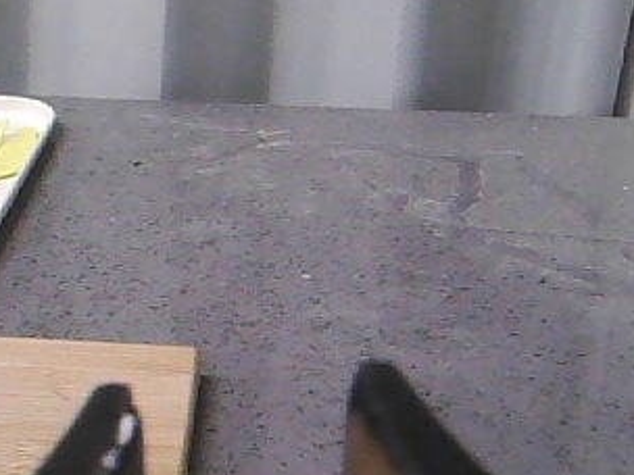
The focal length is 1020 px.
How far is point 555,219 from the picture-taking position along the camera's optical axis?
1.930ft

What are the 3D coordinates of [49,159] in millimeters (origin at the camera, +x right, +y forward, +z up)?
(-164, 618, 48)

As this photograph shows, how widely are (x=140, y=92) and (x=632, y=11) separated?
1.155 feet

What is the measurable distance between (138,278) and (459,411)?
169 millimetres

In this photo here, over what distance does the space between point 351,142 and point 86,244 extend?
217 mm

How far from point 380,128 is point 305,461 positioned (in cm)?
35.5

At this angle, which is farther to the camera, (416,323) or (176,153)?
(176,153)

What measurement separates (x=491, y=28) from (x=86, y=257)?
0.377m

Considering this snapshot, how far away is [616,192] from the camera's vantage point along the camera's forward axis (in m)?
0.626

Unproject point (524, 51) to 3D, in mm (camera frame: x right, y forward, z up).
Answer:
(150, 752, 135)

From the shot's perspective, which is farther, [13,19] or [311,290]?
[13,19]

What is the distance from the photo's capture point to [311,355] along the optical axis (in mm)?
449

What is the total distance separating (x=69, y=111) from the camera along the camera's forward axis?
69.3 cm

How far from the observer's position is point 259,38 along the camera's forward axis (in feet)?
2.450

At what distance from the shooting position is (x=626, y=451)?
407mm

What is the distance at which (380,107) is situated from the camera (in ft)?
2.471

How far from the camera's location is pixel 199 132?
67.3cm

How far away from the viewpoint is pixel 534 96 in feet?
2.490

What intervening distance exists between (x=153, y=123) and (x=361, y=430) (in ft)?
1.970

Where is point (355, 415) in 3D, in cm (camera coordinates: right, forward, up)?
(0.4, 10.4, -1.8)

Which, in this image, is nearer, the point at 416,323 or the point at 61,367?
the point at 61,367

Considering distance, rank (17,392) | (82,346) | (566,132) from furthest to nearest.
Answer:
(566,132)
(82,346)
(17,392)

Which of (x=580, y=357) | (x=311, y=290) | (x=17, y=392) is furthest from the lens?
(x=311, y=290)
